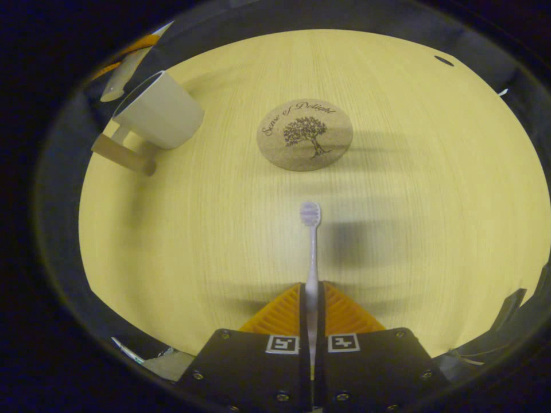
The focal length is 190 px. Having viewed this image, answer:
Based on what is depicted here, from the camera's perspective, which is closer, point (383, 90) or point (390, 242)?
point (390, 242)

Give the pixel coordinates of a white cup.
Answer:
[159, 117]

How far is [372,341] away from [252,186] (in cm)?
16.4

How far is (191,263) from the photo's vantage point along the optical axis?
17.7cm

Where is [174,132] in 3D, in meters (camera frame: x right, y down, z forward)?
(-0.131, -0.102, 0.187)

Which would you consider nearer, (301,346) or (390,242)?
(301,346)

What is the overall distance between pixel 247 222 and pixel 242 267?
47mm

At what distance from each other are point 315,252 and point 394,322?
0.374 feet

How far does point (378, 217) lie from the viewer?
0.449 ft

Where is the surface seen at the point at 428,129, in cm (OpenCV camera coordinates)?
(16.3, -10.2, 13.4)

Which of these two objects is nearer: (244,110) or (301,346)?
(301,346)

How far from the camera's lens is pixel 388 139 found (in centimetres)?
14.6

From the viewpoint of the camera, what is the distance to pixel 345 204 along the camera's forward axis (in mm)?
147

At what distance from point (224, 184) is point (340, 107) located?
156 millimetres

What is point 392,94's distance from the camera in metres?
0.15

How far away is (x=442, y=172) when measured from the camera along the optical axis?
4.85 inches

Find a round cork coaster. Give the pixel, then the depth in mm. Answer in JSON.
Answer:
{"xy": [305, 135], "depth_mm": 167}

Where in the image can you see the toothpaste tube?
(115, 83)

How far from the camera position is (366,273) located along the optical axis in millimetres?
131

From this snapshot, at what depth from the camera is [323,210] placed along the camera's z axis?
0.496 feet

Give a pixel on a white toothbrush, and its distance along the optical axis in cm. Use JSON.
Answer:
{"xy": [313, 269], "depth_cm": 13.9}
